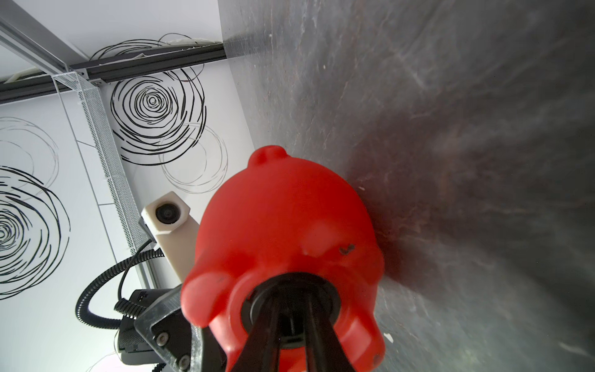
Looking through the camera, point x=86, y=122 is about 560 millimeters away.
Of point x=274, y=289 and point x=495, y=248, the one in front from the camera's view is point x=495, y=248.
The distance from the camera to point x=382, y=291 comes out to 136 millimeters.
Point x=495, y=248 and point x=181, y=149 sit about 695 millimeters from each other.
The camera sees point x=481, y=206 at a depth of 64 millimeters.
The distance from the camera to point x=181, y=149 is 625 millimeters.
In camera coordinates, point x=163, y=127 has a depth of 617 millimeters.
